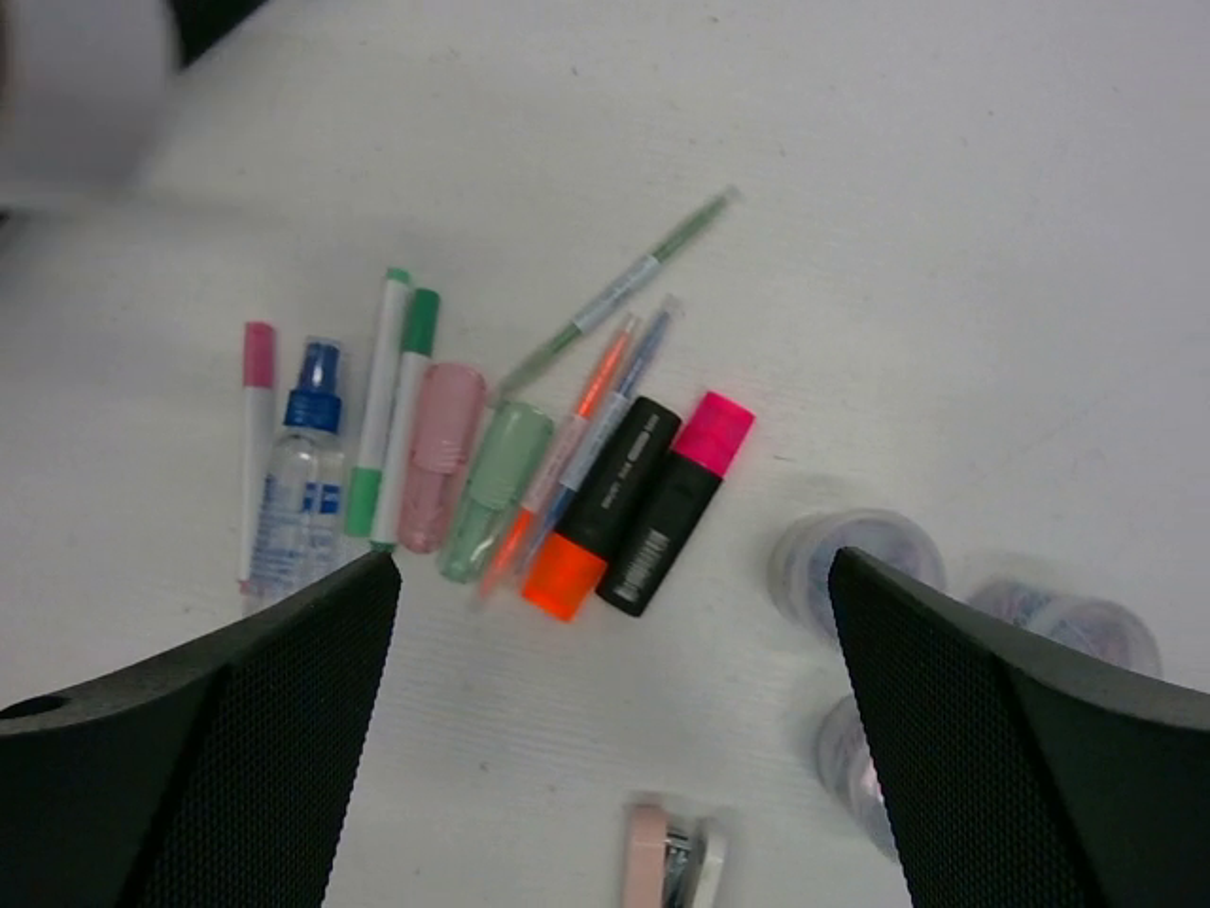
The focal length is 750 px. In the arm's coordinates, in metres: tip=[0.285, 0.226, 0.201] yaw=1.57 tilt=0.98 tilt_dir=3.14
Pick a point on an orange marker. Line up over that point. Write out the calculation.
Orange marker: pixel (596, 507)
Going straight down, the gripper lands at: (617, 547)
Offset right in the picture ~ -0.009 m
Offset up in the picture ~ 0.017 m
Picture right, in the arm's axes = (cos(yaw), sin(yaw)) = (cos(1.57), sin(1.57)) = (0.001, 1.000)
Picture up, in the arm's axes = (-sin(yaw), cos(yaw)) = (-1.000, 0.001)
Move = offset right * picture right + offset up * picture up = -0.009 * (0.001, 1.000) + 0.017 * (-1.000, 0.001) = (-0.017, -0.009) m
Target = tip + move = (0.285, 0.226) + (-0.017, -0.009) = (0.268, 0.217) m
Distance to move = sqrt((-0.017)**2 + (-0.009)**2) = 0.019 m
Lined up already (within 0.02 m)? 0.019 < 0.02, so yes
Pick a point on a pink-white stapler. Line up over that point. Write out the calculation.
Pink-white stapler: pixel (679, 861)
Going straight down, the gripper lands at: (617, 547)
Offset right in the picture ~ 0.026 m
Offset up in the picture ~ -0.132 m
Picture right, in the arm's axes = (cos(yaw), sin(yaw)) = (cos(1.57), sin(1.57)) = (0.001, 1.000)
Picture up, in the arm's axes = (-sin(yaw), cos(yaw)) = (-1.000, 0.001)
Move = offset right * picture right + offset up * picture up = 0.026 * (0.001, 1.000) + (-0.132) * (-1.000, 0.001) = (0.132, 0.026) m
Target = tip + move = (0.285, 0.226) + (0.132, 0.026) = (0.417, 0.252) m
Distance to move = sqrt(0.132**2 + 0.026**2) = 0.135 m
Lined up already (within 0.02 m)? 0.135 >= 0.02, so no
